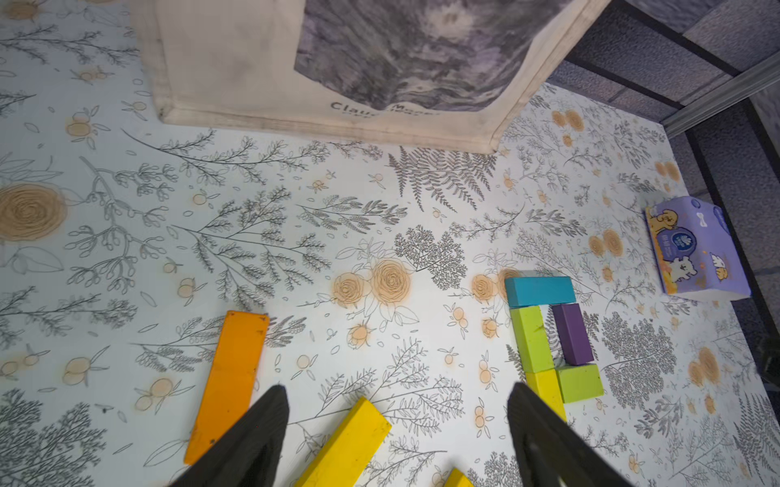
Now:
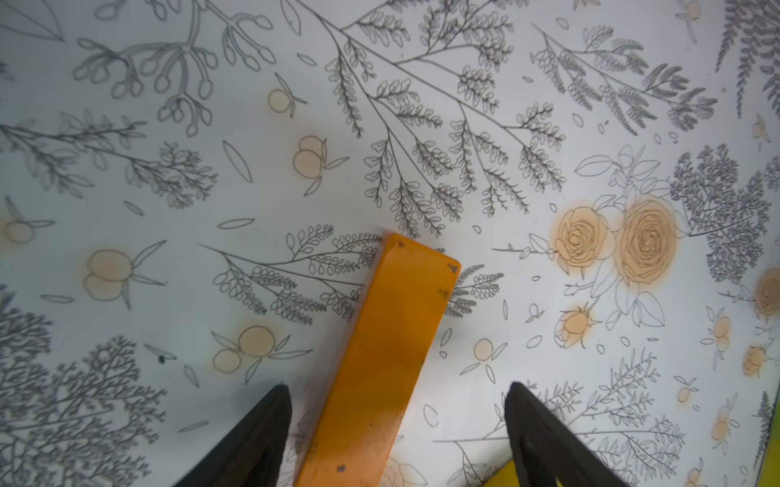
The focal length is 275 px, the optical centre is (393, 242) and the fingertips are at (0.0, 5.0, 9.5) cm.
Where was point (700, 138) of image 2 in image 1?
[404, 225]
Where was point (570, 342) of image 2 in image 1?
[359, 344]
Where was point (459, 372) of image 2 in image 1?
[290, 378]
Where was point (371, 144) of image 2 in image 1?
[219, 274]
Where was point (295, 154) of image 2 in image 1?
[178, 288]
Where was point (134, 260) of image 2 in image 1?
[91, 359]
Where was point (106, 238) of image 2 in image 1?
[77, 352]
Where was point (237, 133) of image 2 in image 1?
[147, 286]
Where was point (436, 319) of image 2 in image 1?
[259, 348]
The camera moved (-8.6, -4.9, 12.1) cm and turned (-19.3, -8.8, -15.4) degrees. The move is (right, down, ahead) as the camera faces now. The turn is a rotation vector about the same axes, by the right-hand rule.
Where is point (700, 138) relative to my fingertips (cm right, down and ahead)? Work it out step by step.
In image 1: (404, 225)
Lens distortion: small
Without the rotation = (404, 225) rotated by (19.3, 8.8, 15.4) degrees = (467, 136)
Disparity in x = 467 - 700 = -233 px
Pixels from centre = 467 - 393 = 74 px
Depth = (focal length · move right - pixels from centre · move ahead) / disparity = (275 · (-8.6) - 74 · 12.1) / (-233) = (-2365 - 895.4) / (-233) = -3260.4 / (-233) = 14.0 cm
Right of the camera ≈ 15.7 cm
Down from the camera ≈ -5.0 cm
From the fingertips = (right, down, depth) - fingertips = (15.7, -5.0, 14.0) - (0.0, 5.0, 9.5) = (15.7, -10.0, 4.5) cm
Between the fingers? no
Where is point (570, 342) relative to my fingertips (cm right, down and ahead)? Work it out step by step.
In image 1: (359, 344)
Lens distortion: small
Without the rotation = (359, 344) rotated by (19.3, 8.8, 15.4) degrees = (390, 241)
Disparity in x = 390 - 570 = -180 px
Pixels from centre = 390 - 393 = -3 px
Depth = (focal length · move right - pixels from centre · move ahead) / disparity = (275 · (-8.6) - (-3) · 12.1) / (-180) = (-2365 - (-36.3)) / (-180) = -2328.7 / (-180) = 12.9 cm
Right of the camera ≈ 8.3 cm
Down from the camera ≈ 4.4 cm
From the fingertips = (right, down, depth) - fingertips = (8.3, 4.4, 12.9) - (0.0, 5.0, 9.5) = (8.3, -0.6, 3.4) cm
Between the fingers? no
